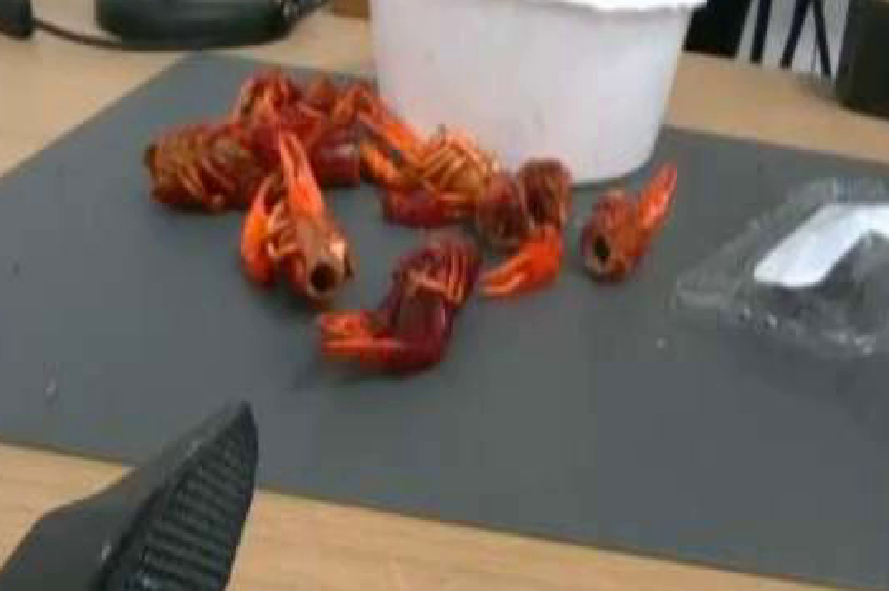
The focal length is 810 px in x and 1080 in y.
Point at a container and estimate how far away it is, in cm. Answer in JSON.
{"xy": [527, 35], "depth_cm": 43.5}
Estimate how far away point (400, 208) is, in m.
0.419
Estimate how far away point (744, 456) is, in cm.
30.8
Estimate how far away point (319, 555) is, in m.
0.247
